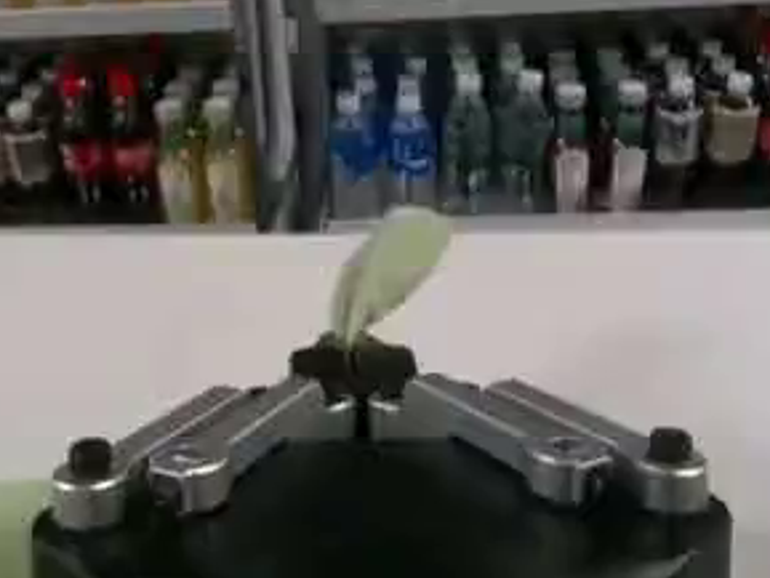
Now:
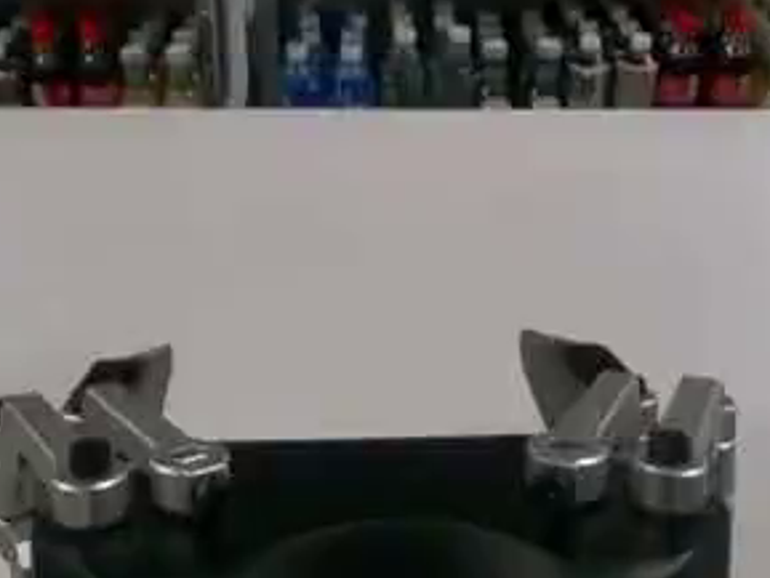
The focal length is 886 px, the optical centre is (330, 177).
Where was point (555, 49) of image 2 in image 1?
[640, 94]
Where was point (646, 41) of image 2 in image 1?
[745, 81]
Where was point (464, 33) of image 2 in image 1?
[536, 78]
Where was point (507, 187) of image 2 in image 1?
[646, 366]
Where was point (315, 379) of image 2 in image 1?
out of view
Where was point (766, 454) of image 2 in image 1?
out of view
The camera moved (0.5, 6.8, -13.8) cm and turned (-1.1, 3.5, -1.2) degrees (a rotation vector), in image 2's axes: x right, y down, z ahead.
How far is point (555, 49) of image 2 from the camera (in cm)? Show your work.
Same point in image 1: (640, 94)
Lens distortion: small
Corrected for the turn = (640, 94) rotated by (1.1, -3.5, 1.2) degrees = (583, 84)
Disparity in y = 84 − 49 = 35 px
Pixels from centre = 84 − 177 = -93 px
Depth = (focal length × move down − pixels from centre × move ahead) / disparity = (886 × 6.8 − (-93) × (-13.8)) / 35 = (6024.8 − 1283.4) / 35 = 4741.4 / 35 = 135.5 cm
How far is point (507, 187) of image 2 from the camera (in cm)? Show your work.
Same point in image 1: (646, 366)
Lens distortion: small
Corrected for the turn = (646, 366) rotated by (1.1, -3.5, 1.2) degrees = (581, 351)
Disparity in y = 351 − 187 = 164 px
Pixels from centre = 351 − 177 = 174 px
Depth = (focal length × move down − pixels from centre × move ahead) / disparity = (886 × 6.8 − 174 × (-13.8)) / 164 = (6024.8 − (-2401.2)) / 164 = 8426 / 164 = 51.4 cm
